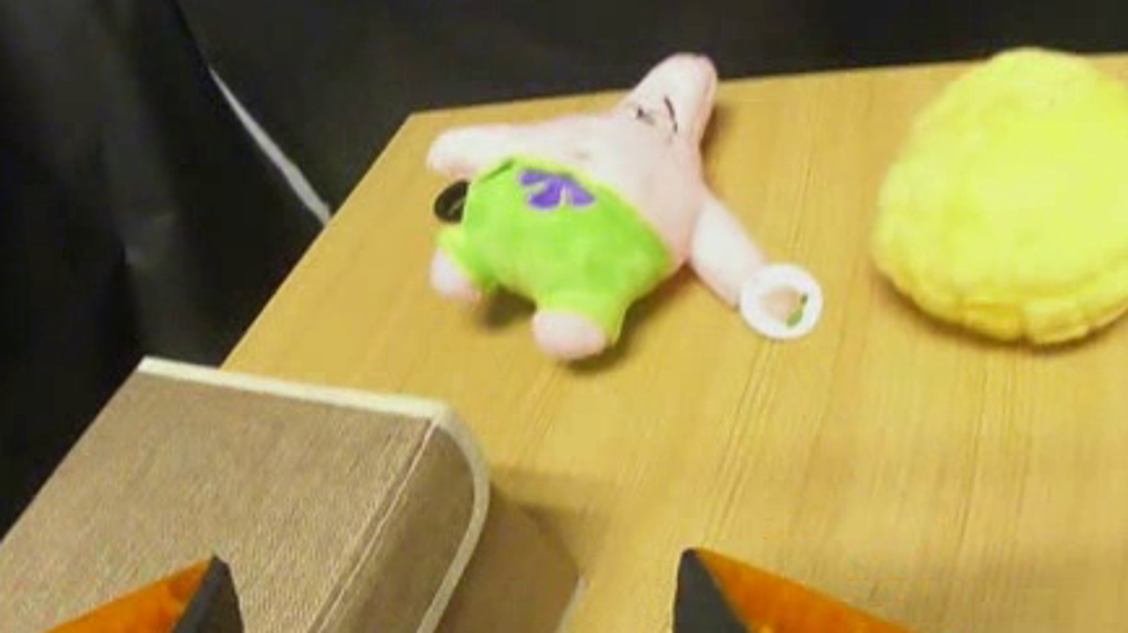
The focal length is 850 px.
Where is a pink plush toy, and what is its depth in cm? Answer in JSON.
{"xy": [603, 209], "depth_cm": 48.8}
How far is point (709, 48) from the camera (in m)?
0.834
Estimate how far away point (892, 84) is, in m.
0.602
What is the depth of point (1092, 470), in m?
0.291
